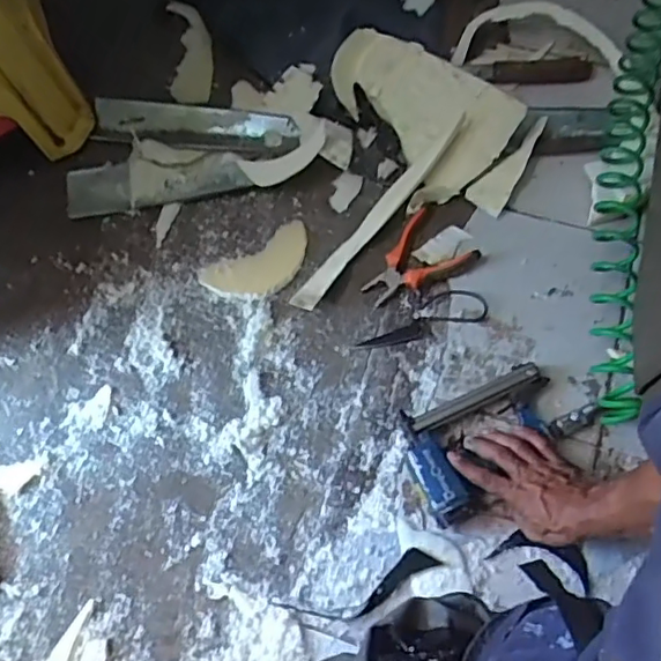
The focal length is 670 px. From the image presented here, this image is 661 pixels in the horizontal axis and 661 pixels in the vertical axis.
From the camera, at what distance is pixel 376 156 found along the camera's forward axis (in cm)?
98.5

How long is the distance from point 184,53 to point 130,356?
0.480 meters

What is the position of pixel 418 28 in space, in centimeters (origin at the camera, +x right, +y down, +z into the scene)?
(17.0, -58.2, 128.9)

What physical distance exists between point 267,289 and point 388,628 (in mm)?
510

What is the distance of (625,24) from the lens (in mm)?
1221

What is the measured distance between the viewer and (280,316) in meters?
0.894

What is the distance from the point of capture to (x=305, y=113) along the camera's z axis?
38.40 inches

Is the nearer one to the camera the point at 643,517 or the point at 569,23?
the point at 643,517

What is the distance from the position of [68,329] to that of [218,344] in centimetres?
20.4

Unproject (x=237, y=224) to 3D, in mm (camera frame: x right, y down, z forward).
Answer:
(-131, -149, 942)

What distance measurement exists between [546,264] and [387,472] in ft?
1.183

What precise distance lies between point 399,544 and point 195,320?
0.389 meters

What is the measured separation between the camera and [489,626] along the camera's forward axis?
53.6 centimetres

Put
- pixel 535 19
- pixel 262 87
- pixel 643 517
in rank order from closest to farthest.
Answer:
pixel 643 517
pixel 262 87
pixel 535 19

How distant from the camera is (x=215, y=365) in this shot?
2.865 feet

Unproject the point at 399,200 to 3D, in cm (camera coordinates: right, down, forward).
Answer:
(9.8, -18.6, 95.6)

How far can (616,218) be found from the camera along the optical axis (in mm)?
937

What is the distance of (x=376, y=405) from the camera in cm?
85.4

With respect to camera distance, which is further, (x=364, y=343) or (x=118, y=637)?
(x=364, y=343)

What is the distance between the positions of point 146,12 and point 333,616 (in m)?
0.903

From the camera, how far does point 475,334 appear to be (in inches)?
34.61

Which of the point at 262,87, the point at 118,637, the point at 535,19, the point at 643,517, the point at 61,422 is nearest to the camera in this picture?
the point at 643,517

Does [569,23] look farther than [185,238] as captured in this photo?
Yes
